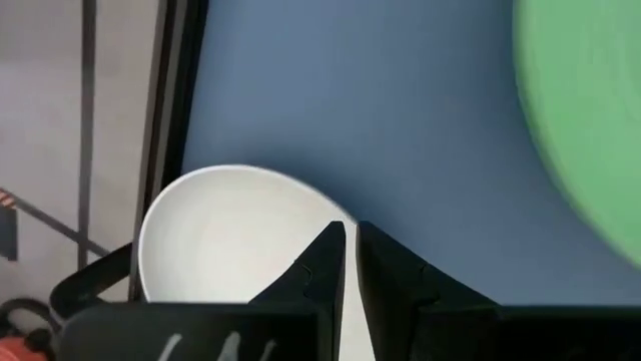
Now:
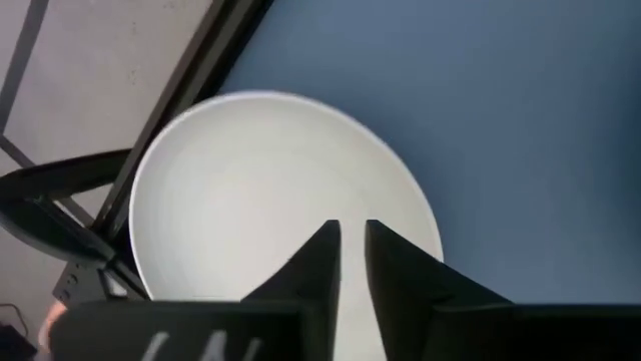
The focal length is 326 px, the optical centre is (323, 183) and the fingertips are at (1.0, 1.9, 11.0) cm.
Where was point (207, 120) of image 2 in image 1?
[185, 192]
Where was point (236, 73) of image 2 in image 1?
[188, 155]
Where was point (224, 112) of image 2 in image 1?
[197, 184]
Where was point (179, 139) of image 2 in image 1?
[167, 209]
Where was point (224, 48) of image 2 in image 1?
[168, 139]
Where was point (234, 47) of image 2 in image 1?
[178, 134]
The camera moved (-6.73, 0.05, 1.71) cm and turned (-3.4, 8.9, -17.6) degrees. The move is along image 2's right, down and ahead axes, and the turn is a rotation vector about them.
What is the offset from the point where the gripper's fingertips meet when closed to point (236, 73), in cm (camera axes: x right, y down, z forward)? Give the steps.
In image 1: (188, 155)
Lens distortion: small
Corrected for the turn = (188, 155) rotated by (3.4, -8.9, 17.6) degrees = (143, 81)
Shift in x = 143 − 236 = -93 px
Pixels from centre = 143 − 323 = -180 px
Depth = (focal length × move right − pixels from centre × move ahead) ÷ shift = (326 × (-6.73) − (-180) × 1.71) ÷ (-93) = (-2193.98 − (-307.8)) ÷ (-93) = -1886.18 ÷ (-93) = 20.3 cm
Right of the camera = (x − centre x) × depth ÷ focal length = (236 − 323) × 20.3 ÷ 326 = -5.4 cm
Down from the camera = (y − centre y) × depth ÷ focal length = (73 − 183) × 20.3 ÷ 326 = -6.8 cm
From the fingertips = (right, down, depth) − fingertips = (-5.4, -6.8, 20.3) − (1.0, 1.9, 11.0) = (-6.4, -8.7, 9.3) cm
If I closed now, would that point be between the fingertips? no
